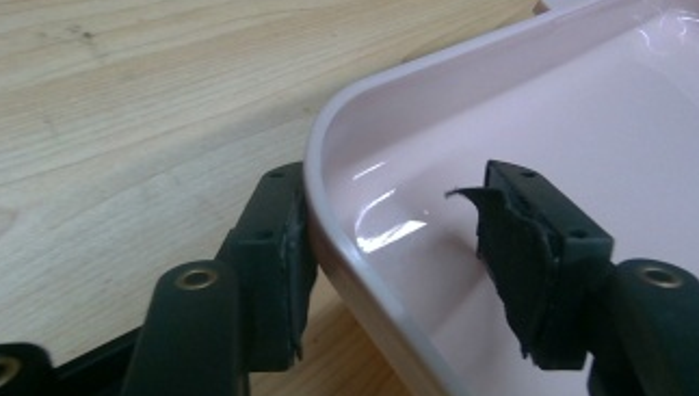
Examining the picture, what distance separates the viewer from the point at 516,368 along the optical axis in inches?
5.52

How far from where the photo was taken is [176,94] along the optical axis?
0.184 meters

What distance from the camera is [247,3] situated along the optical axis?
21.3cm

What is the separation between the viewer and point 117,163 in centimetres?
16.6

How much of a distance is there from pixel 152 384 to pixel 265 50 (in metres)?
0.174

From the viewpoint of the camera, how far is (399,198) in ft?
0.527

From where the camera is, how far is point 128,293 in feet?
0.499

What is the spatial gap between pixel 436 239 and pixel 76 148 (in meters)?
0.126

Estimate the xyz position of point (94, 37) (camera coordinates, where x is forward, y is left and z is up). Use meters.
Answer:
(0.180, 0.096, 0.060)

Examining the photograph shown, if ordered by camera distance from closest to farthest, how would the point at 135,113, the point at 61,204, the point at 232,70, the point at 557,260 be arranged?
1. the point at 557,260
2. the point at 61,204
3. the point at 135,113
4. the point at 232,70

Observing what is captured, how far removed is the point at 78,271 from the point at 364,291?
0.351 feet

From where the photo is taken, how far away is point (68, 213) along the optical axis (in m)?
0.155

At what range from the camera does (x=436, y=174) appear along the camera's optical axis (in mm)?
168

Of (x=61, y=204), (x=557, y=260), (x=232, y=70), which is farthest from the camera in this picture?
(x=232, y=70)

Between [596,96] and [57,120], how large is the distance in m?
0.217

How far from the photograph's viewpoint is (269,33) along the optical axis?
0.692 ft

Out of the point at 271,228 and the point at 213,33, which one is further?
the point at 213,33

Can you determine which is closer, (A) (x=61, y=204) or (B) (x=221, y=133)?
(A) (x=61, y=204)

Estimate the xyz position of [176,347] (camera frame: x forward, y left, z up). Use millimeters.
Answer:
(61, 22, -19)

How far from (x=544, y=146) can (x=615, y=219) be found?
41 millimetres

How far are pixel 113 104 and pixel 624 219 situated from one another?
20.1 cm

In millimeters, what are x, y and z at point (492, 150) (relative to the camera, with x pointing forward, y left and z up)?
(180, -55, 18)

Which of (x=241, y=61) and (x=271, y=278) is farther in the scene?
(x=241, y=61)
